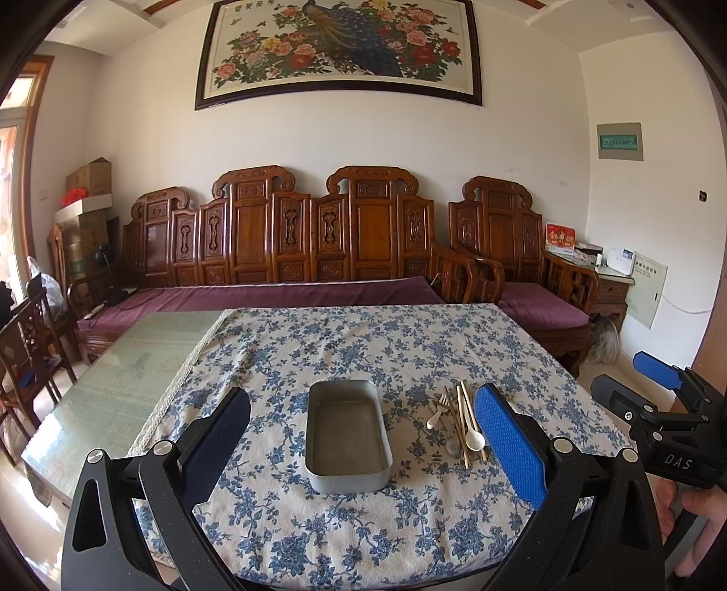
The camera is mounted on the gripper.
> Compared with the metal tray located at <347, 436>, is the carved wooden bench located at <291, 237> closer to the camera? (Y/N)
N
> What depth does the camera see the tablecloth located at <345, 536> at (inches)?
10.9 inches
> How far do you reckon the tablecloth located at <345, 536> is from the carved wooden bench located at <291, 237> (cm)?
145.4 centimetres
